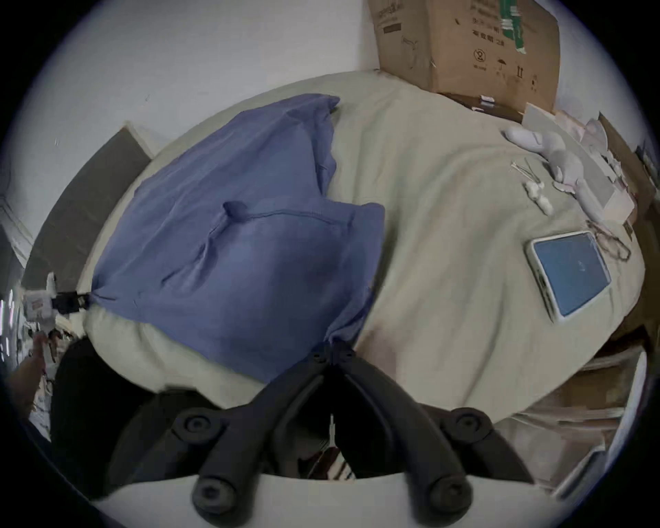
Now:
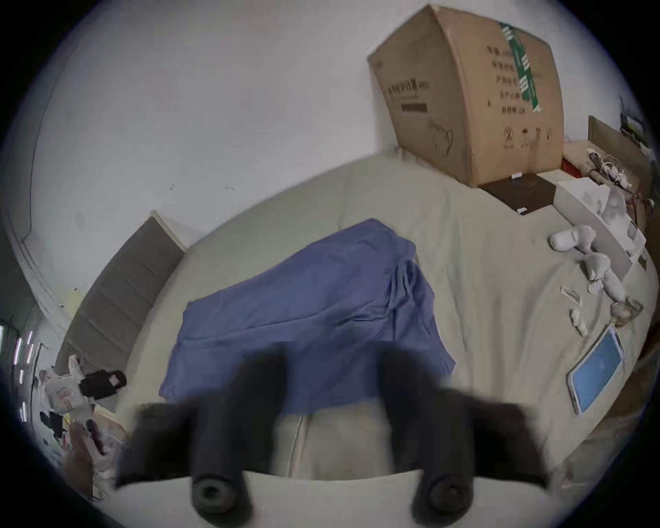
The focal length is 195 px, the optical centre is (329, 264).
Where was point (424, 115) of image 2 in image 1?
[398, 33]
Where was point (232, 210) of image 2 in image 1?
[202, 115]
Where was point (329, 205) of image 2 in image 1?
[284, 97]
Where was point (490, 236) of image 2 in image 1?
[428, 110]
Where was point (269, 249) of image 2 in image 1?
[217, 130]
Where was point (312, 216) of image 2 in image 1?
[265, 105]
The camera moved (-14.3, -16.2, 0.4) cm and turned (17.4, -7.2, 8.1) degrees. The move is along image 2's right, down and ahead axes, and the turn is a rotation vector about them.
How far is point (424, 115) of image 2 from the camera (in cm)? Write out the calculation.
Same point in image 1: (398, 33)
Lens distortion: too large to triangulate
Estimated depth: about 48.6 cm
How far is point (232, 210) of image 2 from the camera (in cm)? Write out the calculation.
Same point in image 1: (202, 115)
Lens distortion: too large to triangulate
Estimated depth: about 105.4 cm
